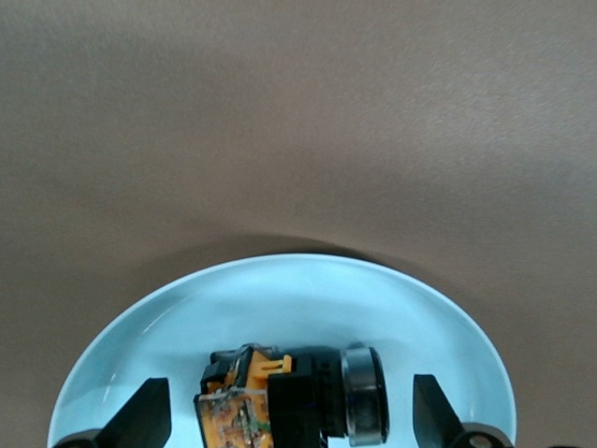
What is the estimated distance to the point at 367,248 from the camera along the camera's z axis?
161 millimetres

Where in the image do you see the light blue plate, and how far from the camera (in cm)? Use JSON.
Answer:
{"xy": [296, 292], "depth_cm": 16.1}

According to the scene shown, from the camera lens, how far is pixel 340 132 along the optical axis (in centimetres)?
14.7

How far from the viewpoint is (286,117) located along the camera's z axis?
0.14 meters

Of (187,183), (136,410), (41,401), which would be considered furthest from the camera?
(41,401)

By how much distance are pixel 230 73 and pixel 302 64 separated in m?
0.02

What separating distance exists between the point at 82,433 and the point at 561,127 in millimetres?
209

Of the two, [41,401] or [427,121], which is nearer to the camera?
[427,121]

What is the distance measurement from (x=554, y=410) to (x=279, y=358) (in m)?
0.13

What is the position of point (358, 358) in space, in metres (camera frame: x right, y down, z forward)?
(0.023, 0.051, 0.155)

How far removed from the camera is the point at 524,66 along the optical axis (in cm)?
14.3

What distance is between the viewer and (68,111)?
142mm

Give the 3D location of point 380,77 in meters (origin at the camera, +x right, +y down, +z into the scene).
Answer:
(0.028, -0.051, 0.143)

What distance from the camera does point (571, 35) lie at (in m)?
0.14

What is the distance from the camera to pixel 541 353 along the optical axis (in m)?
0.18

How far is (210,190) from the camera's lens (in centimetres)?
15.1

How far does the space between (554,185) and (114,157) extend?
0.16 m

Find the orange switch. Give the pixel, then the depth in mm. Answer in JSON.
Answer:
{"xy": [286, 409], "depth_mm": 143}

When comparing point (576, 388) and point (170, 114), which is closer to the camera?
point (170, 114)
